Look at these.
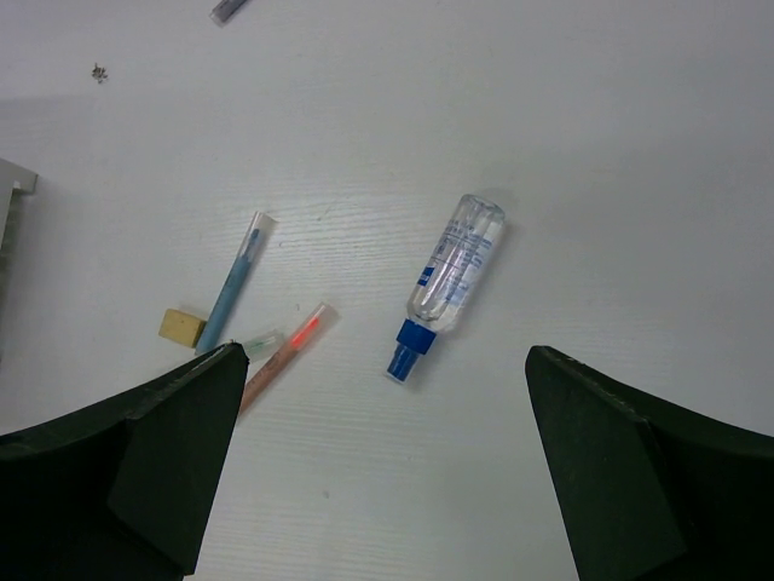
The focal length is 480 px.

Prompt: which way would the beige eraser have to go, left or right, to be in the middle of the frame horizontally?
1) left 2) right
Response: 2

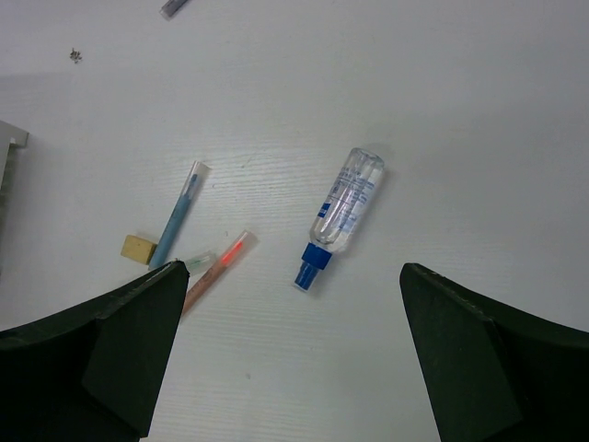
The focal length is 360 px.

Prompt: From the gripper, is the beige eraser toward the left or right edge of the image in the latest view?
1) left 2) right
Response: 1

